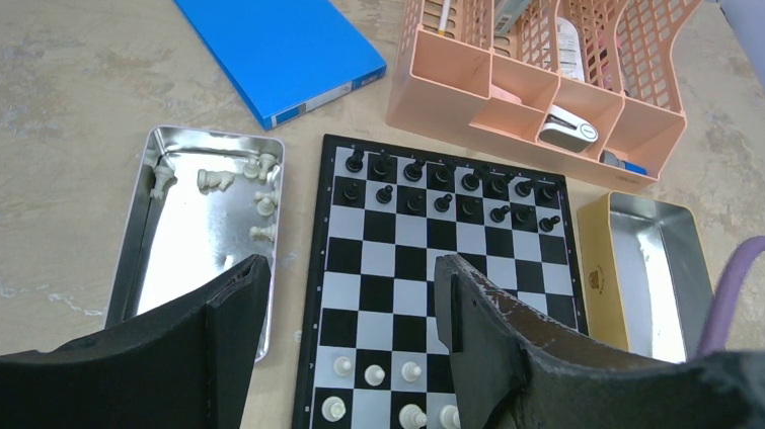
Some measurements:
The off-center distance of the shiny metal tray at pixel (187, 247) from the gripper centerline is 159 mm left.
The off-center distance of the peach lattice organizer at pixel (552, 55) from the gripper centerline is 203 mm right.
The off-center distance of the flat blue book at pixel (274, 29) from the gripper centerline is 111 mm left.
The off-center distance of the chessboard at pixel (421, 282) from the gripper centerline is 45 mm right.
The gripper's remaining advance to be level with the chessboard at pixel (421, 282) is 128 mm.
